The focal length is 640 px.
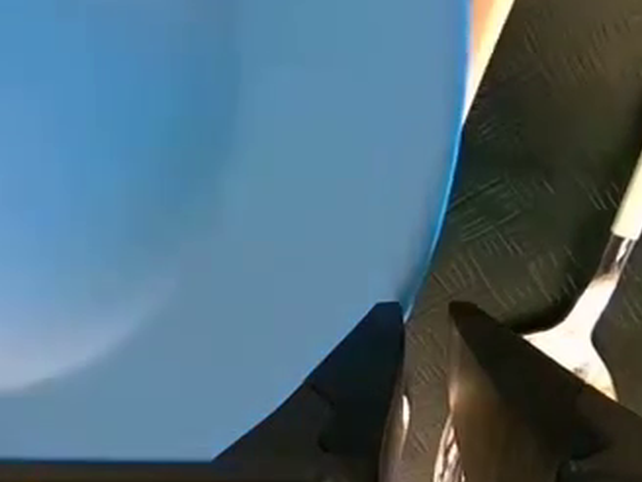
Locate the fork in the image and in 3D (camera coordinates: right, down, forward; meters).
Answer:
(588, 320), at (0.053, 0.016, 0.123)

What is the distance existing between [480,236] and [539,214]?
1.2 cm

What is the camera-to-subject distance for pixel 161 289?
14.5 cm

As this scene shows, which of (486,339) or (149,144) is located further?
(149,144)

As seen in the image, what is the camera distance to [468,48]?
10.4cm

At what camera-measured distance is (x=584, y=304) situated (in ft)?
0.400

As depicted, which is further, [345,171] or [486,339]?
[345,171]

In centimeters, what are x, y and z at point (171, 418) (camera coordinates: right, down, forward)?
(-3.4, 4.1, 15.1)

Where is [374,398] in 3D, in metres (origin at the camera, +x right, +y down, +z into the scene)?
(0.006, 0.017, 0.070)

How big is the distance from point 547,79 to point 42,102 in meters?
0.100

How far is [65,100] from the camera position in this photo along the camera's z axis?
0.132 m

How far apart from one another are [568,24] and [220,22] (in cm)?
6.2

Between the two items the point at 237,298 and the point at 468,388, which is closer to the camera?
the point at 468,388

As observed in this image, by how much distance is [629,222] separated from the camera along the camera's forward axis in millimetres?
113

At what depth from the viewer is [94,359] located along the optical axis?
15.6 cm

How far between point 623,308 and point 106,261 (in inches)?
4.35

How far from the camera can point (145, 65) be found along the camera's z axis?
12.5 centimetres

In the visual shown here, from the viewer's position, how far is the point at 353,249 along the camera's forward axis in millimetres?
123
